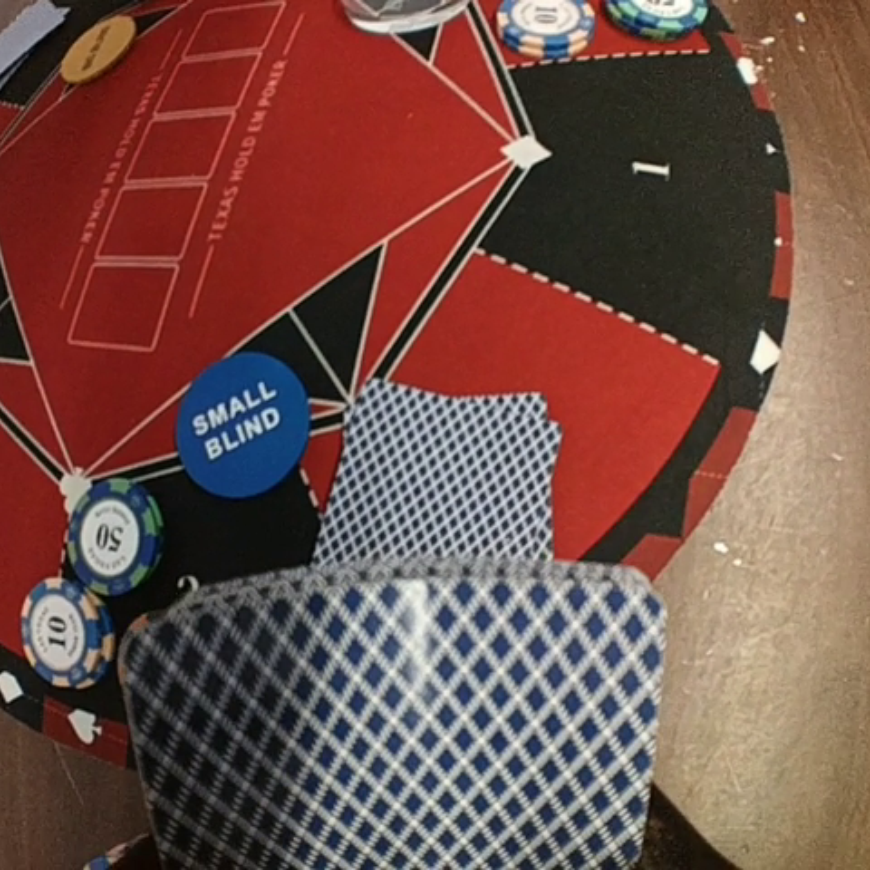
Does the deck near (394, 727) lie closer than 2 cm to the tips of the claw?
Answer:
no
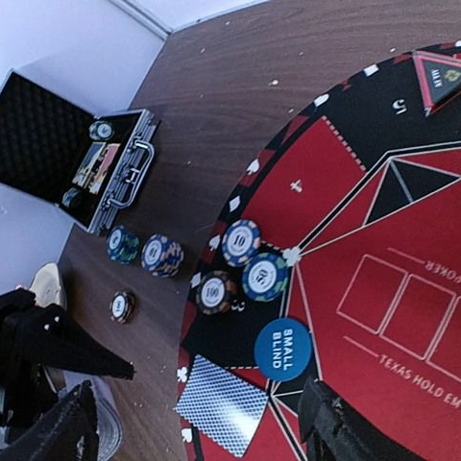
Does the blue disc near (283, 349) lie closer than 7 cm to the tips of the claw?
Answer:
no
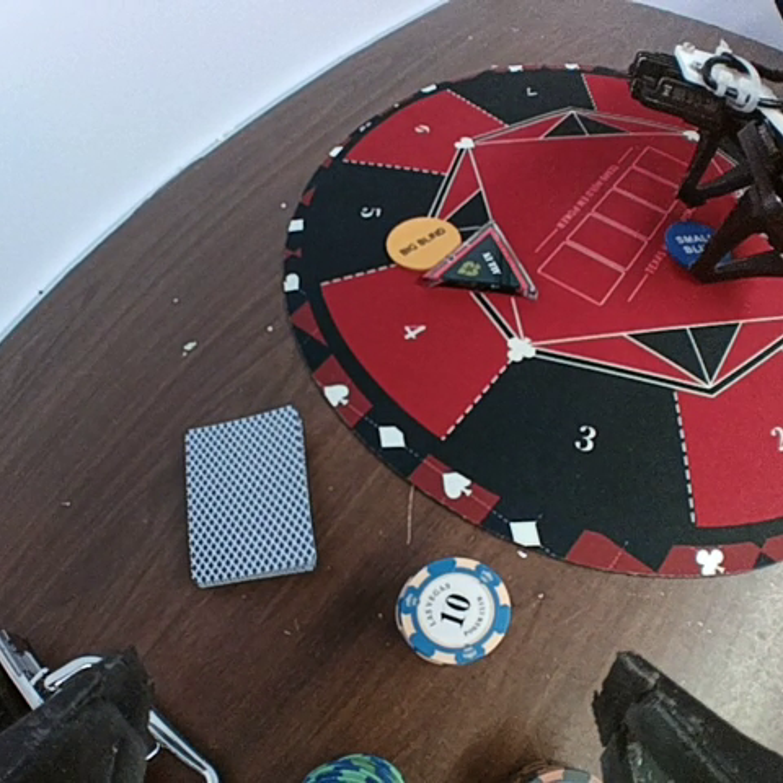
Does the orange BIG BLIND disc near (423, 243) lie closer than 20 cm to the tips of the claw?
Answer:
no
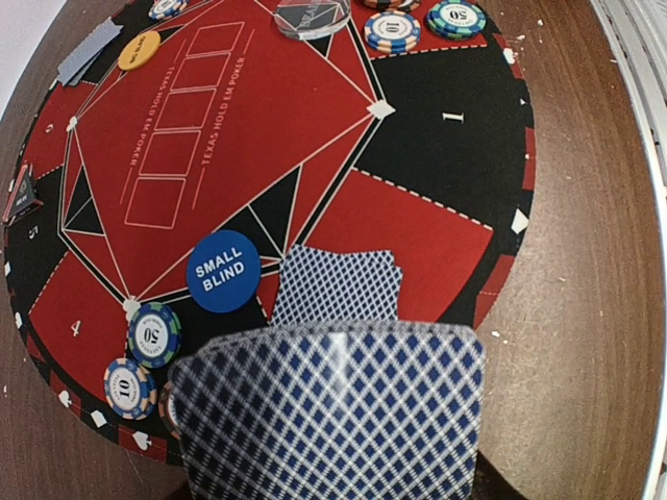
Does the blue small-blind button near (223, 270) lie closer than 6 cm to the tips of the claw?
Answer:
no
